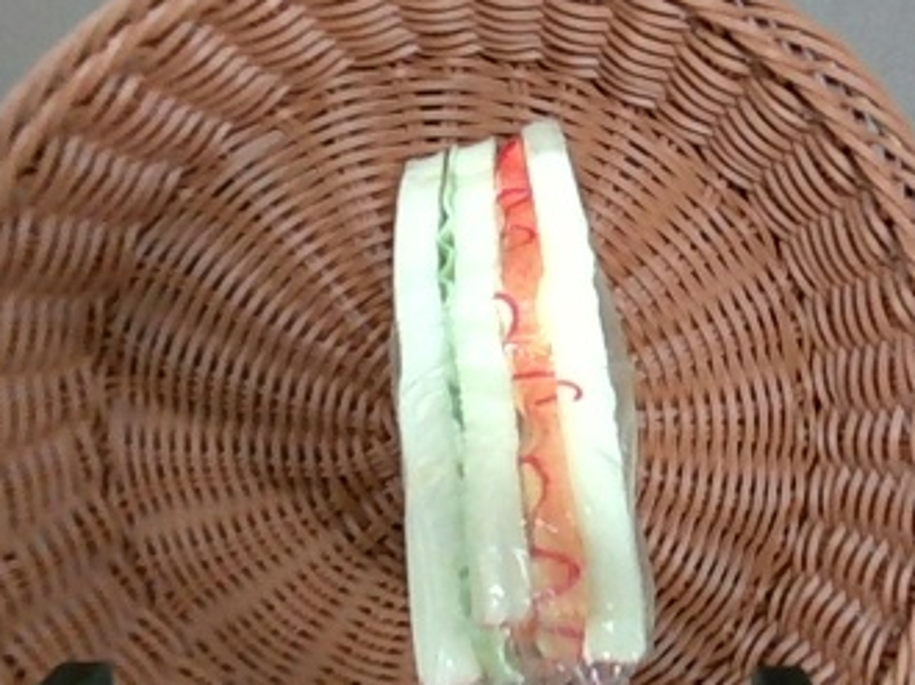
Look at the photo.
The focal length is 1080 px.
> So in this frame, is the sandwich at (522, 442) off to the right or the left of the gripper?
right
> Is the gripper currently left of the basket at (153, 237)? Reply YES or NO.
NO
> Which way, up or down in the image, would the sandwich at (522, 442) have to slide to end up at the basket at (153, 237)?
up
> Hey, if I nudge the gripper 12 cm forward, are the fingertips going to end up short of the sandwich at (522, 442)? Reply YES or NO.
NO
